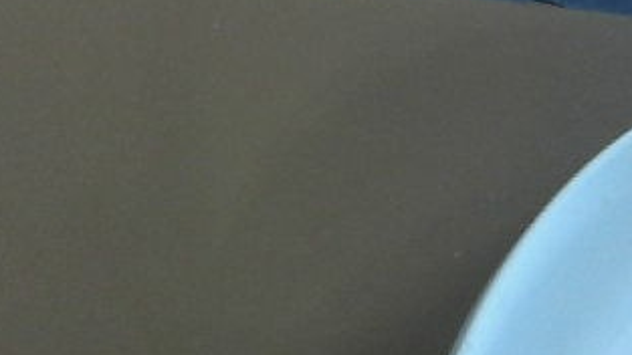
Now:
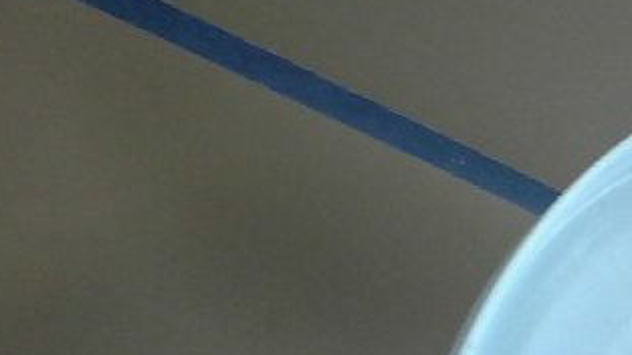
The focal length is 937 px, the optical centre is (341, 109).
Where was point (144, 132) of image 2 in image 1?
out of view
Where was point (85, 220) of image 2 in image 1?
out of view
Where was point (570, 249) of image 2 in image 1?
moved
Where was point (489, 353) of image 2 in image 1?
moved
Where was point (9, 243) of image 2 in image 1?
out of view
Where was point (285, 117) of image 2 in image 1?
out of view
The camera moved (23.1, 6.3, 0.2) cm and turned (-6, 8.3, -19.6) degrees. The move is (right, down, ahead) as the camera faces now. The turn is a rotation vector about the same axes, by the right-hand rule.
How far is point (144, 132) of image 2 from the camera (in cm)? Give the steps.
In image 1: out of view, so can't triangulate
Estimated depth ~ 26.3 cm
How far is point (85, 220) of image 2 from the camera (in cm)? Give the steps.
In image 1: out of view, so can't triangulate
Estimated depth ~ 26.1 cm
